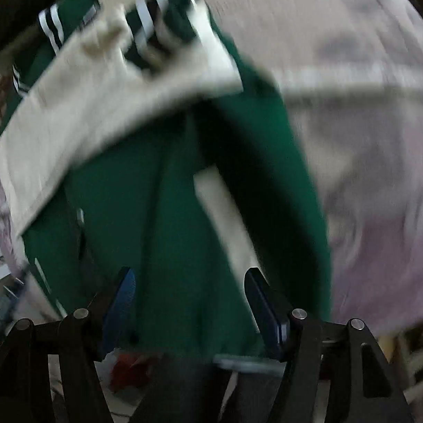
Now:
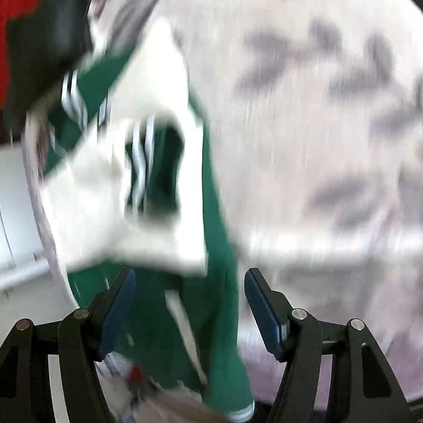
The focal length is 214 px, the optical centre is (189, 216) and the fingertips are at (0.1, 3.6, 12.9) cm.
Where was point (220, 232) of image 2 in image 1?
[244, 63]
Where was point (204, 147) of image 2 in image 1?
[209, 16]
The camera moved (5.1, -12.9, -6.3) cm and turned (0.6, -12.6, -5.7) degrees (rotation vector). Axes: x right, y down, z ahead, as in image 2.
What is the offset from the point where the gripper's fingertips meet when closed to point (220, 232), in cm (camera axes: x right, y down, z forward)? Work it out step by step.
In image 1: (244, 63)
Lens distortion: too large to triangulate
Estimated depth ~ 18.6 cm
Right of the camera = (x - centre x) * depth / focal length = (220 - 189) * 18.6 / 214 = 2.7 cm
Down from the camera = (y - centre y) * depth / focal length = (232 - 216) * 18.6 / 214 = 1.4 cm
From the fingertips = (right, down, depth) - fingertips = (2.7, 1.4, 18.6) - (0.1, 3.6, 12.9) = (2.6, -2.2, 5.7) cm
Is that point where the fingertips would close? no
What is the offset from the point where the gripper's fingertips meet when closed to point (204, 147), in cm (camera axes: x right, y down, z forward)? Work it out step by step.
In image 1: (209, 16)
Lens distortion: too large to triangulate
Estimated depth ~ 18.2 cm
Right of the camera ~ 1.4 cm
Down from the camera ~ -6.1 cm
From the fingertips = (right, down, depth) - fingertips = (1.4, -6.1, 18.2) - (0.1, 3.6, 12.9) = (1.3, -9.7, 5.3) cm
Is that point where the fingertips would close? no
